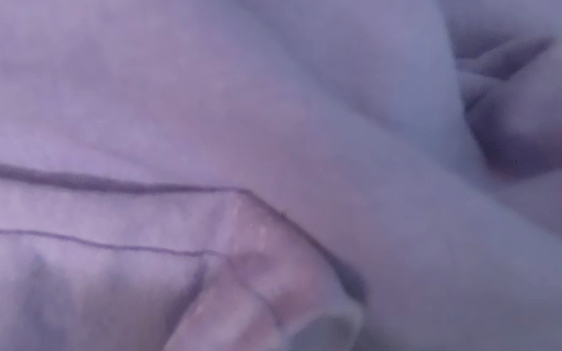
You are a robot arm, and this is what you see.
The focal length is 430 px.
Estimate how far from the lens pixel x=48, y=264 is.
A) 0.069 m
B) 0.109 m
A
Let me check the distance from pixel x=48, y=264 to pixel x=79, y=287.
0.006 m
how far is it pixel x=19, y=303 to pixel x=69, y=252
0.013 m
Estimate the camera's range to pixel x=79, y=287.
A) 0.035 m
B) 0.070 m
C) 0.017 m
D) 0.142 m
B
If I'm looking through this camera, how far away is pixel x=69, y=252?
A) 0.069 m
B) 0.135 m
A
